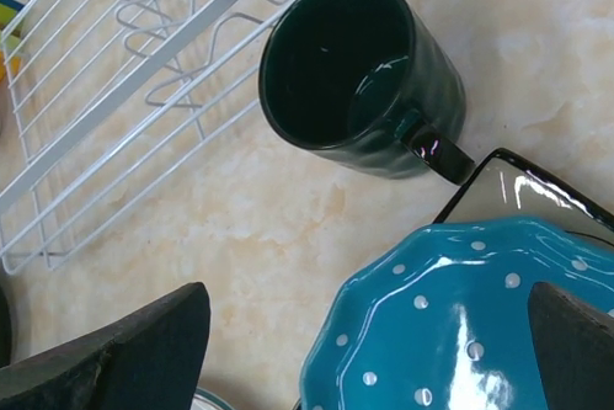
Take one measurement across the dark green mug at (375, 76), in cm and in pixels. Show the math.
Actual size ≈ 10.7 cm
Opposite edges: (259, 67), (460, 83)
Size in the image = √((460 - 259)² + (83 - 67)²) = 202 px
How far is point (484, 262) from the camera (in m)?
0.262
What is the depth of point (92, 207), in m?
0.458
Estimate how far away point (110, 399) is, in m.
0.093
